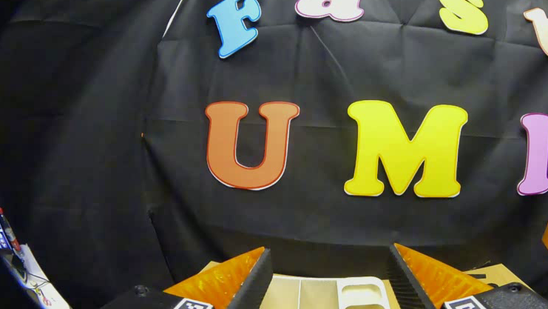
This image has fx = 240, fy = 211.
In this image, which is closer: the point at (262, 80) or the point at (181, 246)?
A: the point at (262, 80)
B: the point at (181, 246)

A

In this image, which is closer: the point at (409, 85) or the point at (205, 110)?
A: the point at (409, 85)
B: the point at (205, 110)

A

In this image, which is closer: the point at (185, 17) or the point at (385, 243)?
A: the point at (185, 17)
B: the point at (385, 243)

B

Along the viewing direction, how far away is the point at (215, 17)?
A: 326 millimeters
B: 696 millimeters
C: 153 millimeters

B

